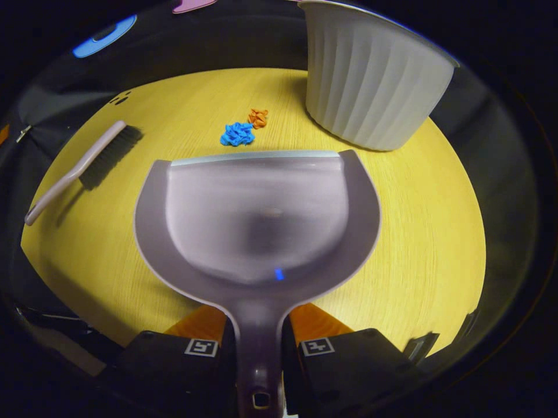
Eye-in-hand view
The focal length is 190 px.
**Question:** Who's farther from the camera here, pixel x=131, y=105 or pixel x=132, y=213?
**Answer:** Pixel x=131, y=105

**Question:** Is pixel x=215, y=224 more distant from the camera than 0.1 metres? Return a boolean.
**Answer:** True

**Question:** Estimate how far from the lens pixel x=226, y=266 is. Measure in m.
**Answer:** Approx. 0.15 metres

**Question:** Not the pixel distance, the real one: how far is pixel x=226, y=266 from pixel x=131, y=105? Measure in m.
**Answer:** Approx. 0.59 metres

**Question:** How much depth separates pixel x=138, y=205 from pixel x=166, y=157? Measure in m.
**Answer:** Approx. 0.10 metres

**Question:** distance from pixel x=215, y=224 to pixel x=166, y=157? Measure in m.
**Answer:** Approx. 0.16 metres

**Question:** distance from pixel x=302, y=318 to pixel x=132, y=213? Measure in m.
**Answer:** Approx. 0.23 metres

